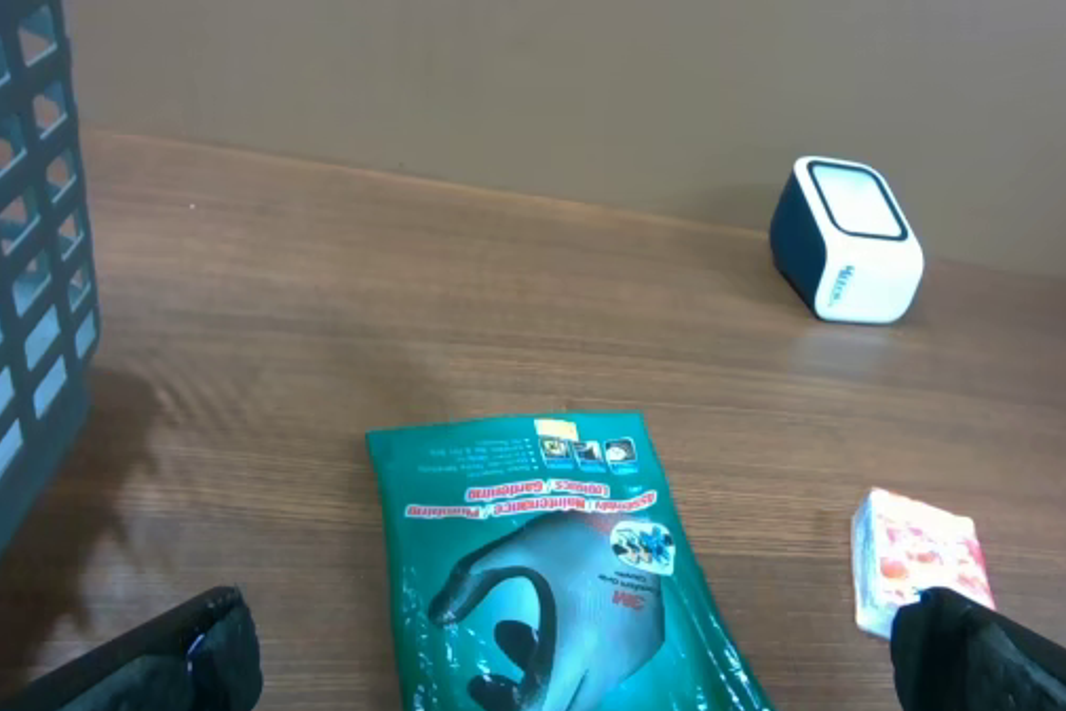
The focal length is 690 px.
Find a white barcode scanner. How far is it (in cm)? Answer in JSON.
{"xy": [845, 243], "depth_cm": 50.6}
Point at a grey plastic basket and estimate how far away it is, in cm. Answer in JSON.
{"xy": [5, 323], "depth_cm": 21.3}
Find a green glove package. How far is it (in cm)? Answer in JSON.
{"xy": [568, 657], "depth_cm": 24.4}
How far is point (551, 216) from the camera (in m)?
0.577
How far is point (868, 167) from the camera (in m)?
0.572
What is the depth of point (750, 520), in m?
0.344
